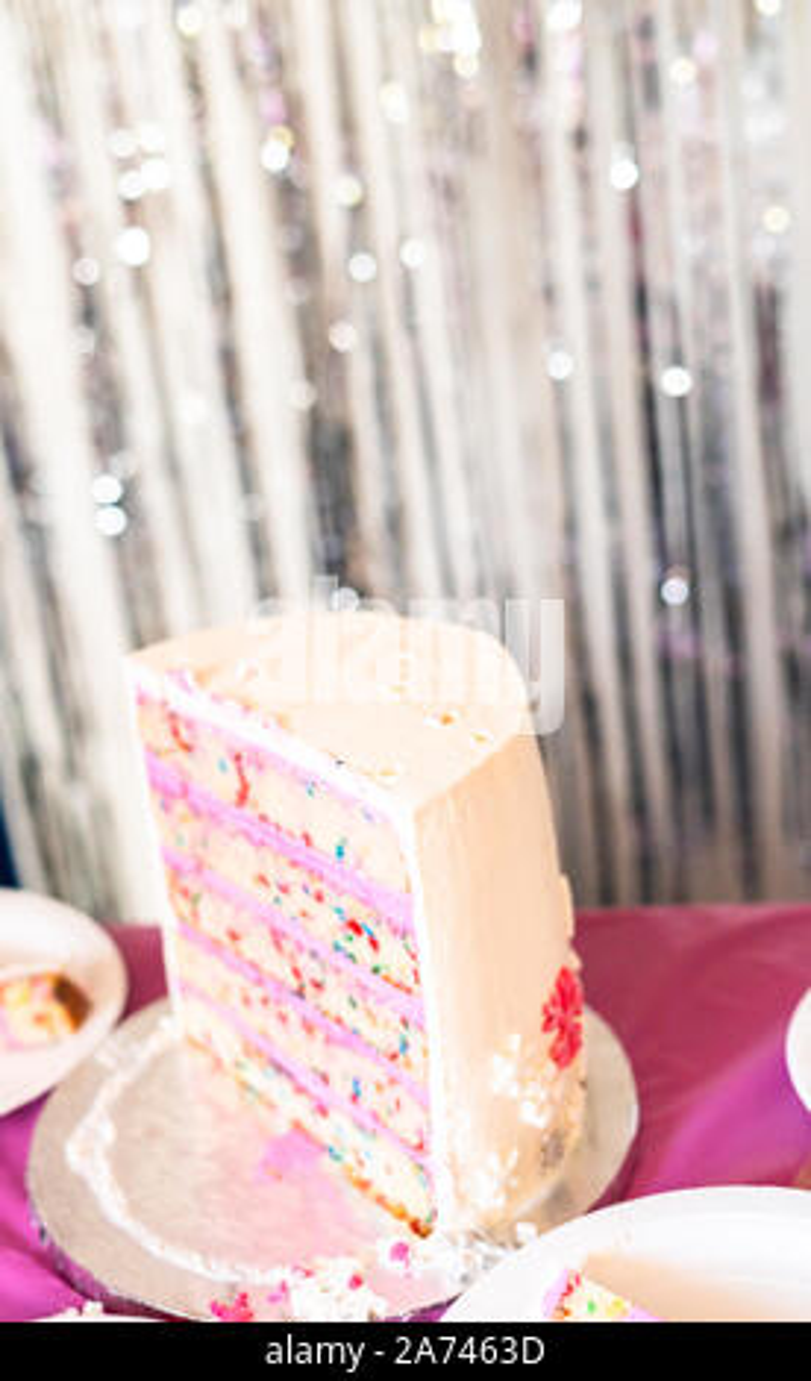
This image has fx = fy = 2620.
Which is at a greater distance from the camera, pixel (39, 518) or the pink icing flower decoration at (565, 1018)?
pixel (39, 518)
How far is the silver cake board at (248, 1203) away from the slice of layered cake at (371, 897)? (Unit: meters)
0.145
what is distance of the slice of layered cake at (371, 897) to the camera
(Unit: meters)
0.986
For this image, is the silver cake board at (248, 1203) less than 0.7 m away from the camera? True or false?
false
What is the direct line distance between pixel (527, 166) and the pink icing flower decoration at (565, 1018)? (Unit: meters)
0.439
